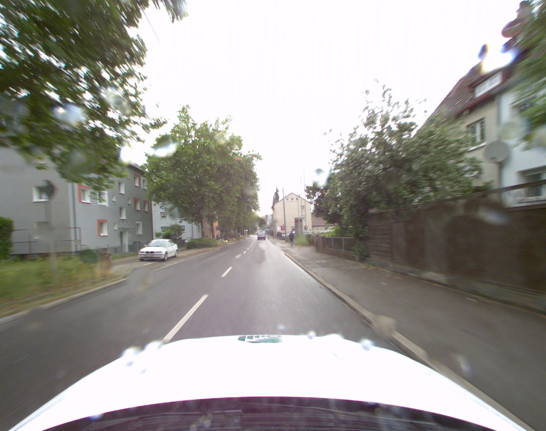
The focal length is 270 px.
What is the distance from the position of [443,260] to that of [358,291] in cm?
215

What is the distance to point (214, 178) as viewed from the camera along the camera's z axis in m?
28.8

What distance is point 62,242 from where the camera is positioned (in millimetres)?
19489

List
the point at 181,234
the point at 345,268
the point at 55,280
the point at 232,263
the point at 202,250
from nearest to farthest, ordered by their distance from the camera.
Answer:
the point at 55,280 < the point at 345,268 < the point at 232,263 < the point at 202,250 < the point at 181,234

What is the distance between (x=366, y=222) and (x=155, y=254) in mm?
12868

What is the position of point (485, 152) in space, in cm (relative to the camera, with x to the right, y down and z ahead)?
(945, -272, 1289)

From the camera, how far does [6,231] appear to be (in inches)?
661

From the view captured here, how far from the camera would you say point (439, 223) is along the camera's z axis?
267 inches

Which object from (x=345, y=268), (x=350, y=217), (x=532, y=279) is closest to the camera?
(x=532, y=279)

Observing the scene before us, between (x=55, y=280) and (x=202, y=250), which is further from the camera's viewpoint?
(x=202, y=250)

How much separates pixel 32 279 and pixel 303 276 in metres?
7.86

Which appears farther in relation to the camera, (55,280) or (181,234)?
(181,234)

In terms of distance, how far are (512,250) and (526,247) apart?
0.85 ft

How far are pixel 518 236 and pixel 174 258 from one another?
18728mm

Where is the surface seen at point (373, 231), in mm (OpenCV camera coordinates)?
(3841, 643, 10610)

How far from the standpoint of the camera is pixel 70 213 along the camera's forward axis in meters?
19.7

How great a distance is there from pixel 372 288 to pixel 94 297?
7065 millimetres

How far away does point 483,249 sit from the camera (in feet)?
18.1

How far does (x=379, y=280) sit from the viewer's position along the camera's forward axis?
25.1 feet

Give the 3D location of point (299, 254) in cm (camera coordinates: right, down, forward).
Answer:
(175, 261, 1823)

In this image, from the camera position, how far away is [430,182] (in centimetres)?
1021

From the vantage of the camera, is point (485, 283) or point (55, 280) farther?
point (55, 280)

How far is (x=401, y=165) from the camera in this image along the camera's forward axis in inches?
401
